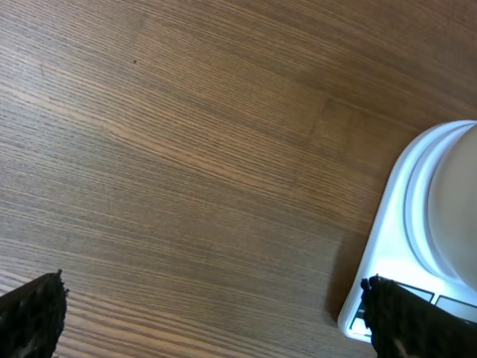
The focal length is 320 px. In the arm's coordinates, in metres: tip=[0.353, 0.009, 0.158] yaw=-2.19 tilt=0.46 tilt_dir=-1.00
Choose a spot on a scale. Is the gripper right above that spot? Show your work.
Scale: at (401, 257)
Going straight down, the gripper lands at: (183, 215)
Gap right in the picture ≈ 0.187 m
Gap up in the picture ≈ -0.036 m
Picture right, in the arm's axes = (cos(yaw), sin(yaw)) = (cos(-2.19), sin(-2.19)) = (-0.580, -0.814)
Picture up, in the arm's axes = (-sin(yaw), cos(yaw)) = (0.814, -0.580)
Move = gap right · picture right + gap up · picture up = 0.187 · (-0.580, -0.814) + (-0.036) · (0.814, -0.580) = (-0.138, -0.131) m
New position = tip + move = (0.353, 0.009) + (-0.138, -0.131) = (0.215, -0.122) m
Distance to move = √((-0.138)² + (-0.131)²) = 0.190 m
Lined up (within 0.02 m)? 0.190 ≥ 0.02, so no
